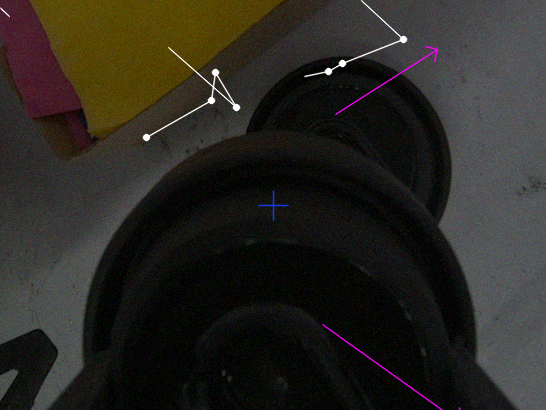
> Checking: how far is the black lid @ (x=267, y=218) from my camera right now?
0.082 m
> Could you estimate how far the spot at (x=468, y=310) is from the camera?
0.097 m
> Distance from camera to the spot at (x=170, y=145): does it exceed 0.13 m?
yes
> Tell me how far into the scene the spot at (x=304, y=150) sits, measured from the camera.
0.091 m
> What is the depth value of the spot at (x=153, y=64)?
0.178 m
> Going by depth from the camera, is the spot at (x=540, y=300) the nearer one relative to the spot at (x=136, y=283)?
no
